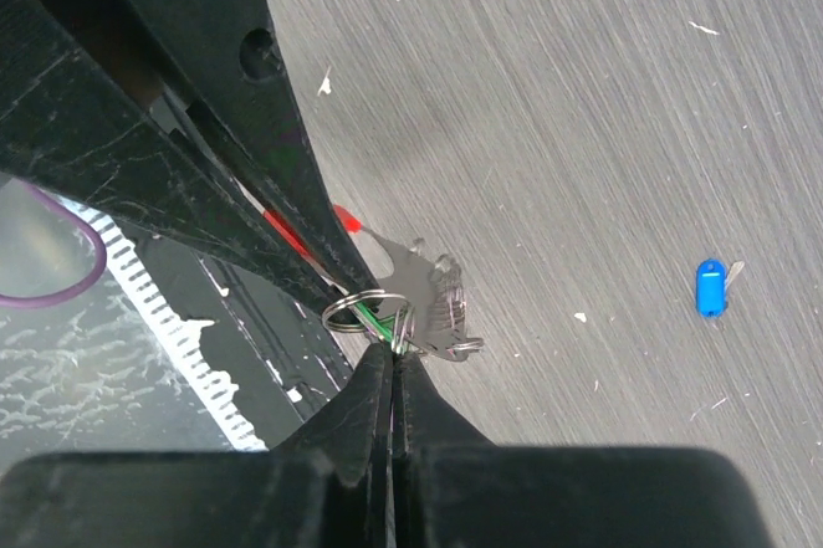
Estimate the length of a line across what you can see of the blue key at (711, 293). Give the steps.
Physical size: about 4.9 cm
Edge pixels: (711, 259), (711, 317)
Size in the image = 317 - 259 = 58 px
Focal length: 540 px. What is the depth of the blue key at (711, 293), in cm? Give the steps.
Depth = focal length * physical size / size in the image = 540 * 4.9 / 58 = 45.6 cm
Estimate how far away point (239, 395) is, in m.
0.463
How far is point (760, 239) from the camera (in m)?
0.444
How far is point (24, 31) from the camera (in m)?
0.064
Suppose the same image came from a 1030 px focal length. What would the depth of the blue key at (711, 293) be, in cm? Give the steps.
Depth = focal length * physical size / size in the image = 1030 * 4.9 / 58 = 87.0 cm
